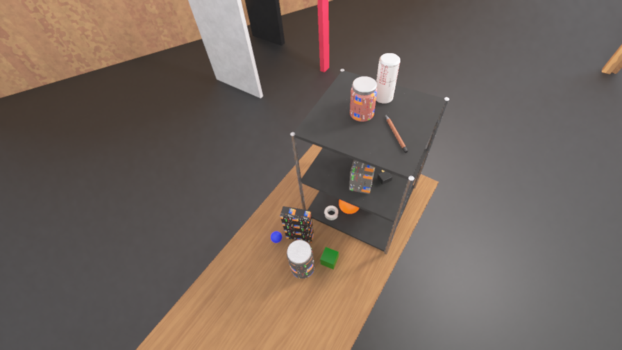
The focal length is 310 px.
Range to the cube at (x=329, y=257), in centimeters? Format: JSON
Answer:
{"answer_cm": 107.4}
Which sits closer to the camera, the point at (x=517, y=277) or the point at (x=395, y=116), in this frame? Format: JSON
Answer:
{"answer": "point at (x=395, y=116)"}
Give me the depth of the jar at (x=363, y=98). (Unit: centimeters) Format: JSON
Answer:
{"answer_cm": 80.5}
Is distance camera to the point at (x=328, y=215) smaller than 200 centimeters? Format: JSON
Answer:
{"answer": true}
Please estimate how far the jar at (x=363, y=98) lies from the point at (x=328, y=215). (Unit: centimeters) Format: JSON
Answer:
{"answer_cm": 52.8}
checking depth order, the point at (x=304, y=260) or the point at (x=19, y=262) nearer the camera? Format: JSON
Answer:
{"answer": "point at (x=304, y=260)"}
